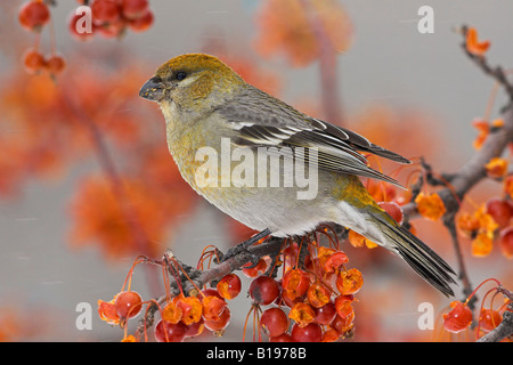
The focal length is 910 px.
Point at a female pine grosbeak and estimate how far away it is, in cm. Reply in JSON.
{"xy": [287, 138], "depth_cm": 54.4}
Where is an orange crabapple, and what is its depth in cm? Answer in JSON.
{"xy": [457, 317], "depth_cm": 48.8}
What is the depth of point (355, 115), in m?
0.720
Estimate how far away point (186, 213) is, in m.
0.679
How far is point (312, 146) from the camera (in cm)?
54.1
